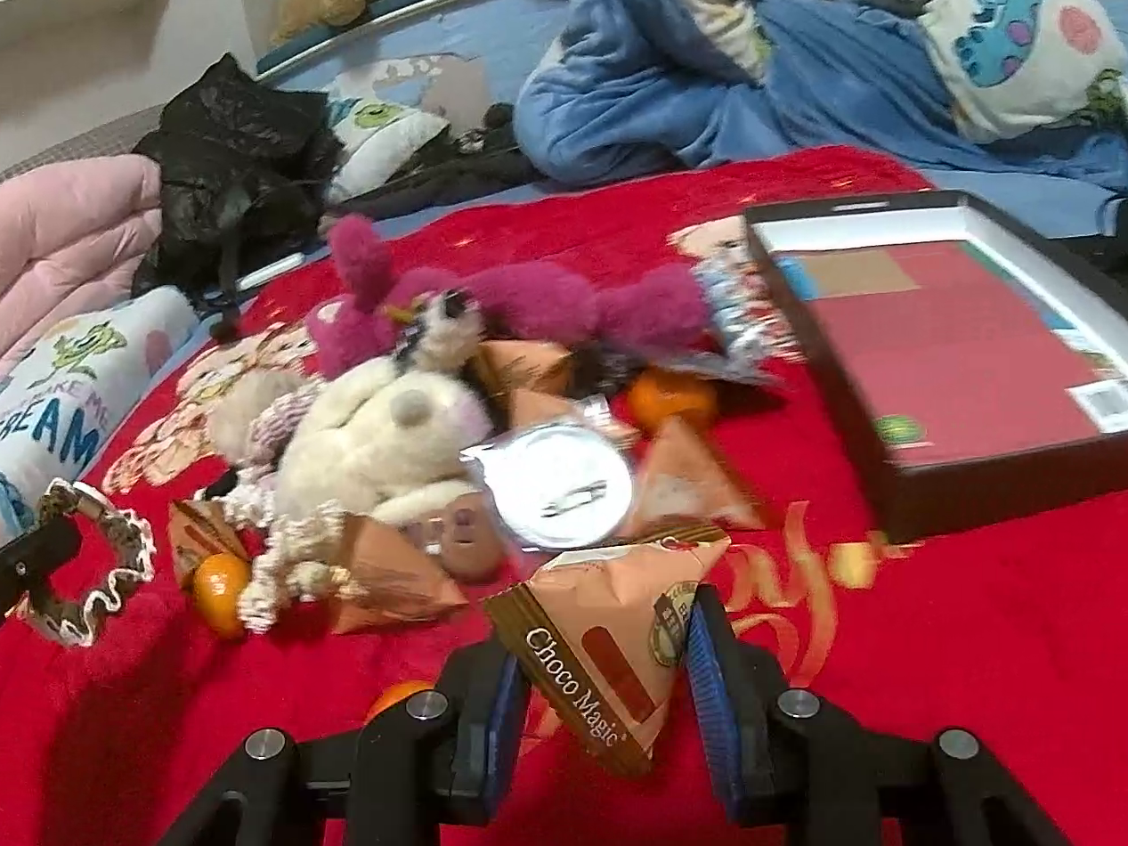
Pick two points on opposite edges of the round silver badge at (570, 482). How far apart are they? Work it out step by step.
Physical size: about 5.7 cm
Edges: (498, 512), (627, 459)
Apparent size = sqrt((627 - 498)^2 + (512 - 459)^2) = 139 px
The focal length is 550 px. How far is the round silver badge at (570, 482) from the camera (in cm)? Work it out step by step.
Depth = focal length * physical size / apparent size = 550 * 5.7 / 139 = 22.6 cm
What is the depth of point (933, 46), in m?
0.553
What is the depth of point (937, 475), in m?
0.157
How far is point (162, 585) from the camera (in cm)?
23.7
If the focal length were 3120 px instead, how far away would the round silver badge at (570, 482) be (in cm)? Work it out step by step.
Depth = focal length * physical size / apparent size = 3120 * 5.7 / 139 = 127.9 cm
